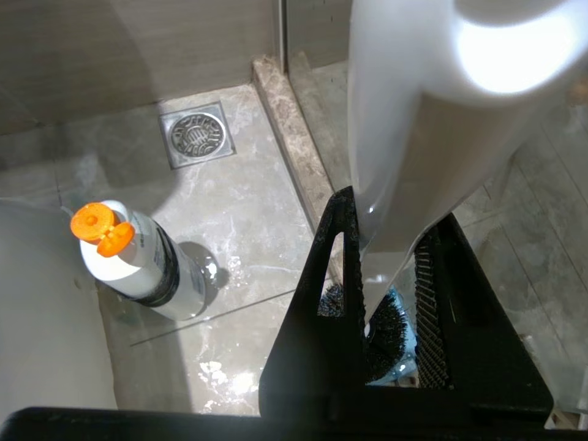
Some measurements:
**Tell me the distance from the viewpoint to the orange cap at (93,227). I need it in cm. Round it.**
Looks like 30 centimeters.

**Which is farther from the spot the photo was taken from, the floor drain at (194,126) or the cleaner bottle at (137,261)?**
I'd go with the floor drain.

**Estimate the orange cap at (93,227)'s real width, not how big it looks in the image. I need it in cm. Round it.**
Maybe 3 centimeters.

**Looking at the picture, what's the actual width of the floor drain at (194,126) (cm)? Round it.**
I'd say 10 centimeters.

